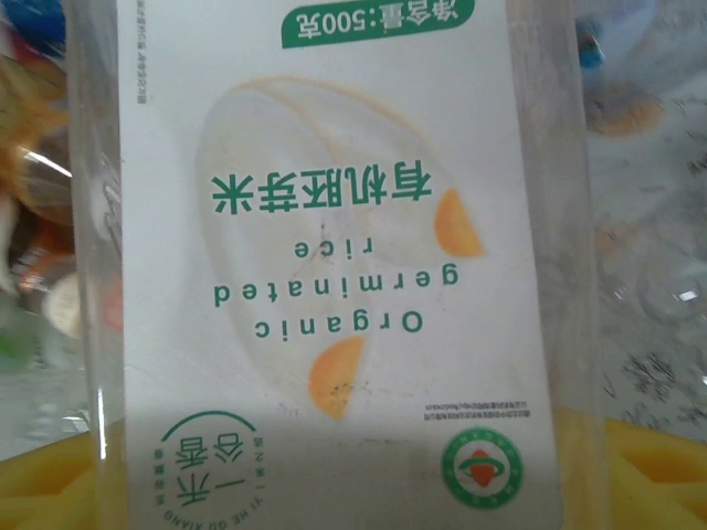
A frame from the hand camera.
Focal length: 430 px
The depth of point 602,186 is 18.8 cm.
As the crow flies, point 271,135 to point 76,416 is 21.8 cm.
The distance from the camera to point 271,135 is 6.2 cm.
